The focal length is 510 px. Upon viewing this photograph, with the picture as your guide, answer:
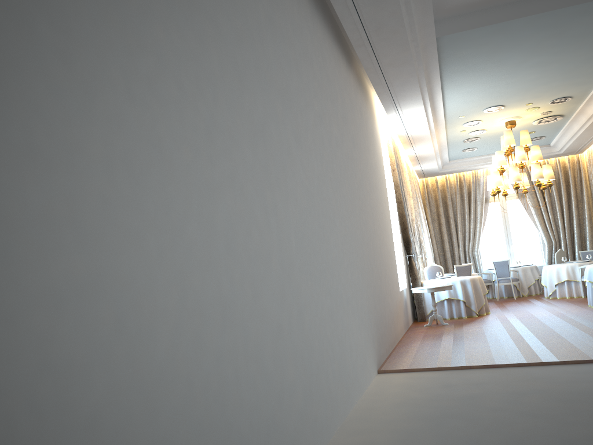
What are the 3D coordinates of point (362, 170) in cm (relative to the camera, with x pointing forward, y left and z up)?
(732, -94, 75)

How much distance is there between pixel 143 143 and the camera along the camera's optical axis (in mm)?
2049

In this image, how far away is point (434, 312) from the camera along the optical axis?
1019 cm

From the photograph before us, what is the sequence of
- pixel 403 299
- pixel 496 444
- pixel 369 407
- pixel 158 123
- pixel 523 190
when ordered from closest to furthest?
pixel 158 123
pixel 496 444
pixel 369 407
pixel 403 299
pixel 523 190

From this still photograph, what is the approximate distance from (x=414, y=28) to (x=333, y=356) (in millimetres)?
4206

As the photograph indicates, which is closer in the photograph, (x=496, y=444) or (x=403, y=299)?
(x=496, y=444)

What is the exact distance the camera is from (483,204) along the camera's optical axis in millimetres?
16549

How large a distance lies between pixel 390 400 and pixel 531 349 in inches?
104

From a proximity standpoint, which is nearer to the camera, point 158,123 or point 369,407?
point 158,123

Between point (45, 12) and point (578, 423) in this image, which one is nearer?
point (45, 12)

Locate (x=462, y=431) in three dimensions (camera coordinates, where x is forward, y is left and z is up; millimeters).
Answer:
(3829, -1237, -1561)

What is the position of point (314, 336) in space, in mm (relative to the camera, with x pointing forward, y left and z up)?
(3941, -140, -873)

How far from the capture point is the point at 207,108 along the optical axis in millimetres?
2653

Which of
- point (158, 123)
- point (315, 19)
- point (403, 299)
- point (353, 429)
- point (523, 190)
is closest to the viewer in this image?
point (158, 123)

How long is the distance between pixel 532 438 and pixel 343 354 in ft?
5.61

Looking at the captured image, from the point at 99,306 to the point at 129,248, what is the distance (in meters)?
0.27

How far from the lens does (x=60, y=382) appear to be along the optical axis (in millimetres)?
1471

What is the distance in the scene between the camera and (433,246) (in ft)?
55.5

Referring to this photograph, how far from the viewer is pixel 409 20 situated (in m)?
6.13

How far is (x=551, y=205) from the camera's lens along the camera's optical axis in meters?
16.0

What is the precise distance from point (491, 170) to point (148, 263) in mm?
16730

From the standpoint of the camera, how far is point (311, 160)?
4590 millimetres

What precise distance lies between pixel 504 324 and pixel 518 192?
851 cm
